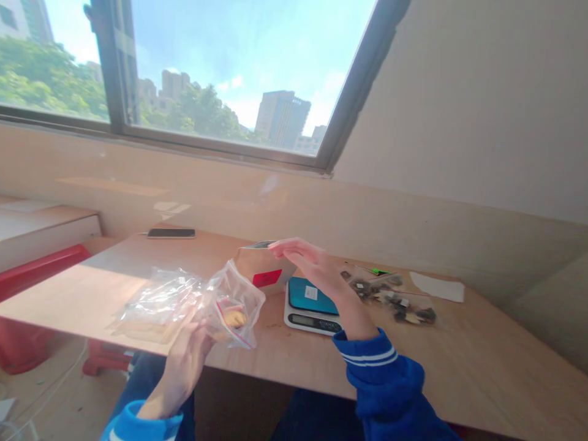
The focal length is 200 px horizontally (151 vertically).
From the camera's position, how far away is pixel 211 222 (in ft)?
2.846

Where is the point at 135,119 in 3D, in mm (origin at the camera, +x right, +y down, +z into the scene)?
(-556, -474, 610)

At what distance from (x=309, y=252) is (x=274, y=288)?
0.309 metres

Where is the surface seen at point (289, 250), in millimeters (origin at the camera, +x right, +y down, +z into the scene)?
(-9, 60, 291)

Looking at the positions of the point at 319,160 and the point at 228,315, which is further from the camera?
the point at 319,160

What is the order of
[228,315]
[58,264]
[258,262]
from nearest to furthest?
[228,315]
[258,262]
[58,264]

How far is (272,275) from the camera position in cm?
43.3

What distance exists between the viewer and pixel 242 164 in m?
0.626

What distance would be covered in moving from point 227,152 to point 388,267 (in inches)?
31.06

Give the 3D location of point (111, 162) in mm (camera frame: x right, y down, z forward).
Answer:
(-1331, -571, 1241)

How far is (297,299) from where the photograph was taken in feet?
1.589

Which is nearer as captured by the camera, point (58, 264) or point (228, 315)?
point (228, 315)

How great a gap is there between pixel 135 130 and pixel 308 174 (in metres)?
0.608

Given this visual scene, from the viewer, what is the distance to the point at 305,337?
1.358 ft

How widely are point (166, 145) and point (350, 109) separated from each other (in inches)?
22.80

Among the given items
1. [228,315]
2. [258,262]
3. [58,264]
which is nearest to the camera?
[228,315]

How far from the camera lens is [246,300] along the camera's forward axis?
0.303m

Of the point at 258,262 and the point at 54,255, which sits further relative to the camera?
the point at 54,255

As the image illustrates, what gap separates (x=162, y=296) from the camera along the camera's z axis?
1.273 ft

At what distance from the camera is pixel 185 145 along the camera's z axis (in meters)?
0.591

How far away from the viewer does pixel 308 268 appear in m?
0.268

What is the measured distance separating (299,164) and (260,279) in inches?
19.03

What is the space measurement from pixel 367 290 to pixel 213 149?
73.9 cm
